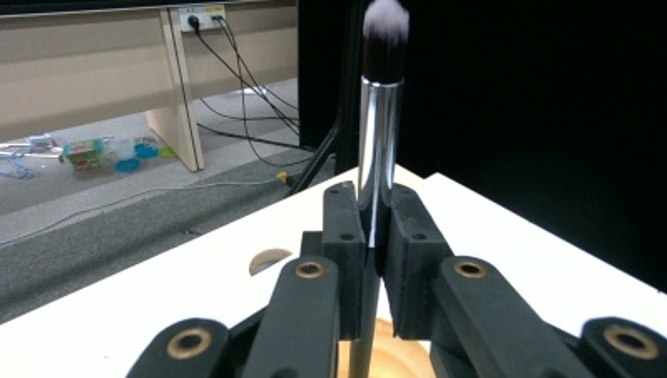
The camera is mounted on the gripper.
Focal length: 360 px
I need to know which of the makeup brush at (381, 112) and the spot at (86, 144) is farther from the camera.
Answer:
the spot at (86, 144)
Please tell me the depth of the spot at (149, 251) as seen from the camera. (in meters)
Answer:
~1.257 m
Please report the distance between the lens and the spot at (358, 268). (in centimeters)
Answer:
~7.9 cm
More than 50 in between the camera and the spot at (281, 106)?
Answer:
yep
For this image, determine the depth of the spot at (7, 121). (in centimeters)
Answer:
~114.2 cm
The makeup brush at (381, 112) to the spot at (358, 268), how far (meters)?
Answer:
~0.035 m
